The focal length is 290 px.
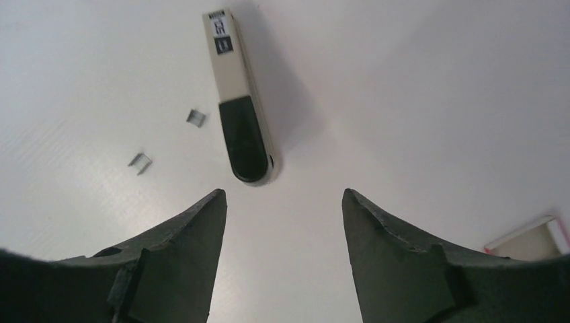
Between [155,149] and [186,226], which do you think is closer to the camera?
[186,226]

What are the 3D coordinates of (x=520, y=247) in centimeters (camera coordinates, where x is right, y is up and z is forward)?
(21.9, -8.0, 26.9)

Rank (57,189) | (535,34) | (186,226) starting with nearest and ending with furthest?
(186,226), (535,34), (57,189)

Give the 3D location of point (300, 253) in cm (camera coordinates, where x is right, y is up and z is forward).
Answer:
(1.2, -8.8, 27.9)

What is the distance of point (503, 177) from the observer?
0.268 m

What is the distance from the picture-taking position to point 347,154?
271 millimetres

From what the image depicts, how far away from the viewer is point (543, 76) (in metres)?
0.261

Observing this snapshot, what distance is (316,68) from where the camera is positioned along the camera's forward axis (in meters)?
0.266

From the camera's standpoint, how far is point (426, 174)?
0.885 feet

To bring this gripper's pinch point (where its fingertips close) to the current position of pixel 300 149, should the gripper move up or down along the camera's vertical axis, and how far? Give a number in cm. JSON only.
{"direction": "up", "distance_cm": 2.9}

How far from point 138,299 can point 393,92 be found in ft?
0.852

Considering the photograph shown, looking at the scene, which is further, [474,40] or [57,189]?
[57,189]

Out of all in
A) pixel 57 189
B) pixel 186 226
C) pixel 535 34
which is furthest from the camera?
pixel 57 189

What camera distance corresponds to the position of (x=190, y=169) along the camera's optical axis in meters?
0.276

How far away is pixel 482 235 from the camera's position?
10.71 inches

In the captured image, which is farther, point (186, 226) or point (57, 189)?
point (57, 189)

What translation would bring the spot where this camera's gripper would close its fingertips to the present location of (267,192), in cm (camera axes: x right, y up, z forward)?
(-1.7, -1.2, 12.6)

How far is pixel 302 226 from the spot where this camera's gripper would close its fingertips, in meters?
0.136

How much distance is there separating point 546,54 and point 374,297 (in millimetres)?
297

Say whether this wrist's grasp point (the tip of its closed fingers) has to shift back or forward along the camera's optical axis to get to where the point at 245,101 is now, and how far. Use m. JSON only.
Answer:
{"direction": "forward", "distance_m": 0.065}

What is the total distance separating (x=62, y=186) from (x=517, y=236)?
439 mm

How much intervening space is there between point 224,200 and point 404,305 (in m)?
0.097

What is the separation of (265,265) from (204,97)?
0.561ft

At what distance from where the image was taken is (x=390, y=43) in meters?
0.263

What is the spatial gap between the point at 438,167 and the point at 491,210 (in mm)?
65

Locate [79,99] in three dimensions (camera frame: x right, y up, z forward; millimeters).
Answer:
(-200, 59, 274)

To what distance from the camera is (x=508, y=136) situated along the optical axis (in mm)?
265
